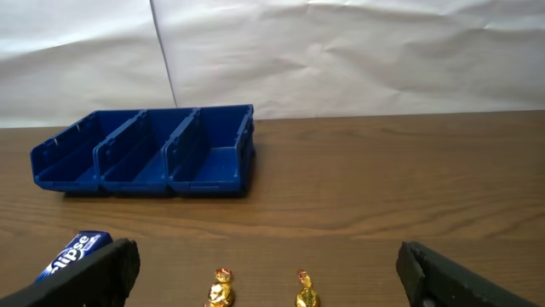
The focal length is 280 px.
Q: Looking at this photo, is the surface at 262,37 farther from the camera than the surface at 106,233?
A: Yes
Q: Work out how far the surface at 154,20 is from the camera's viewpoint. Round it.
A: Around 52 cm
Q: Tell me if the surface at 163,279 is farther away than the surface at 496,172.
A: No
